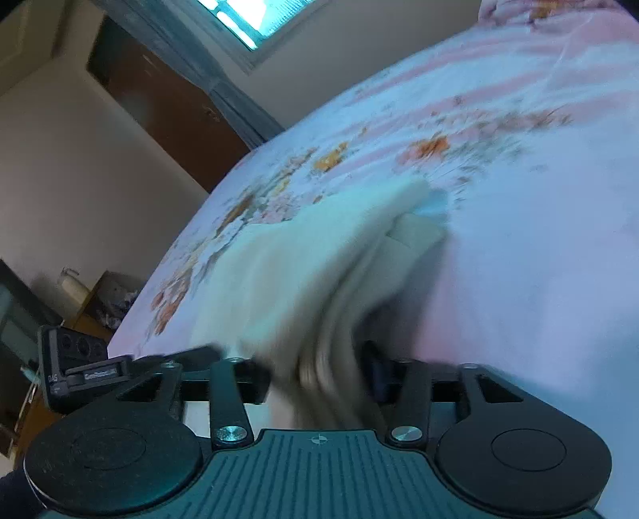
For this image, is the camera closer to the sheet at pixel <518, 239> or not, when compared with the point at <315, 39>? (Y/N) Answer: Y
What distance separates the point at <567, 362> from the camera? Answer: About 0.08 m.
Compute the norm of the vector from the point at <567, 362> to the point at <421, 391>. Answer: 0.06 m
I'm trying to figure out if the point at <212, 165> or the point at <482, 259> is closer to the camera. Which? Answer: That would be the point at <482, 259>.
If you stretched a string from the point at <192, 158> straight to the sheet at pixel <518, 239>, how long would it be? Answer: I'd say 2.57 m.
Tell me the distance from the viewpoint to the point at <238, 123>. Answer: I'd estimate 1.63 m.
